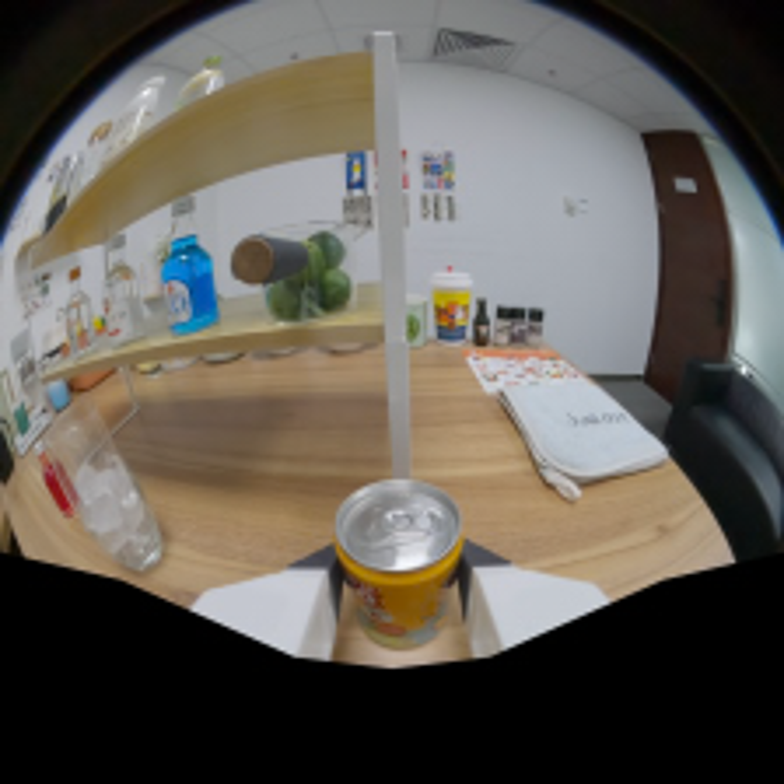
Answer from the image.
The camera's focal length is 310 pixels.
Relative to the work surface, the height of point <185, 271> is 0.20m.
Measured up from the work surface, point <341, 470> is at 0.00m.
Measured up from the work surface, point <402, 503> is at 0.10m.
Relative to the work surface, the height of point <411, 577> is 0.09m.
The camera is 0.20m above the work surface.
